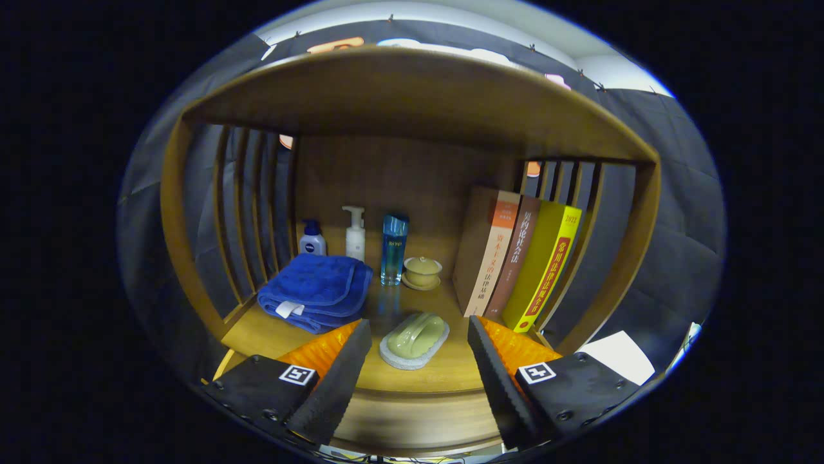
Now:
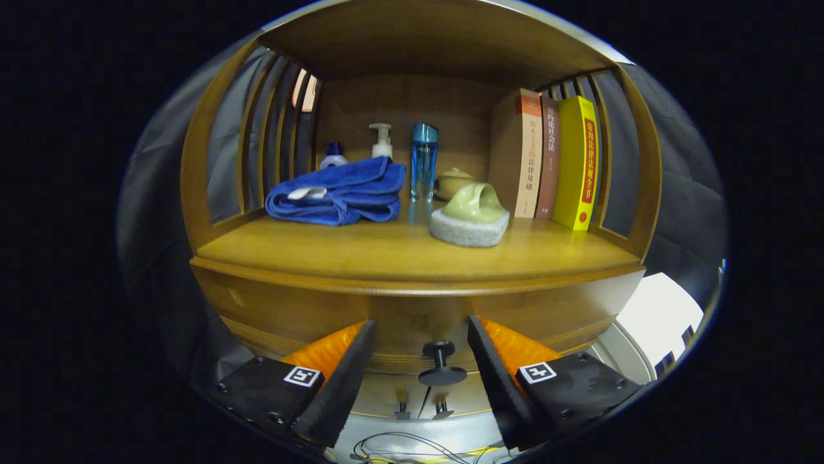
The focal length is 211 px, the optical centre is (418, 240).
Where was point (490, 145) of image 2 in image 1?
[462, 230]
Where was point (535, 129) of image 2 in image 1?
[501, 243]
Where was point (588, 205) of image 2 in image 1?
[532, 316]
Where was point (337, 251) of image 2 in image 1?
hidden
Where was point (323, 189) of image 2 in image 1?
[301, 306]
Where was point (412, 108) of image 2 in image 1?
[387, 182]
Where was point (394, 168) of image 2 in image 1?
[360, 278]
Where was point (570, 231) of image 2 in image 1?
hidden
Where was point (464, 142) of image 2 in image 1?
[436, 225]
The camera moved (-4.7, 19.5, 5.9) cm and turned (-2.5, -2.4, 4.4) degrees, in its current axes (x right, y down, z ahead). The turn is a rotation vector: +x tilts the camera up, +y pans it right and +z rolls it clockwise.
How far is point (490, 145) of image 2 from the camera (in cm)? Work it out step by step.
In image 1: (462, 230)
Lens distortion: too large to triangulate
Depth by eye ≈ 43.6 cm
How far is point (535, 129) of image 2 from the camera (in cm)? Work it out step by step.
In image 1: (501, 243)
Lens distortion: too large to triangulate
Depth by eye ≈ 26.9 cm
